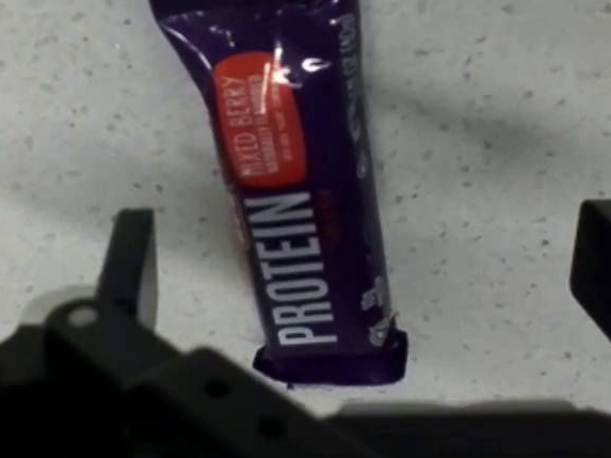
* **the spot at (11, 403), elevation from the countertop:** 10.9 cm
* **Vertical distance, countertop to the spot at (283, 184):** 1.8 cm
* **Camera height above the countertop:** 17.8 cm
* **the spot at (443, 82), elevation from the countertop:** 0.0 cm
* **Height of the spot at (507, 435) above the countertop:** 11.9 cm
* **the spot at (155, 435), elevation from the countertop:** 12.1 cm
